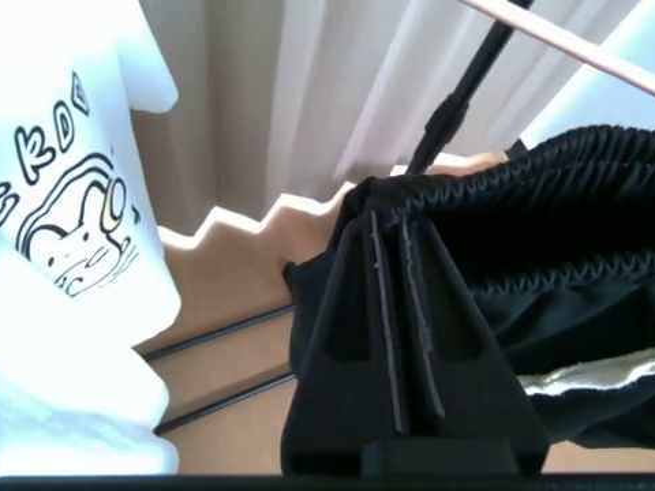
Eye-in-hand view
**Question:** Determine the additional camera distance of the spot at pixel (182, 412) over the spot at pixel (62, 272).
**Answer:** around 51.5 centimetres

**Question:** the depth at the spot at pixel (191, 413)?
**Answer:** around 92.2 centimetres

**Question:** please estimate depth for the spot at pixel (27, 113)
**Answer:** around 29.5 centimetres

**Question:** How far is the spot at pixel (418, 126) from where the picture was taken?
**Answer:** around 99.1 centimetres

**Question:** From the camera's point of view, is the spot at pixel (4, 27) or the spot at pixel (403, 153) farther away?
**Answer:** the spot at pixel (403, 153)

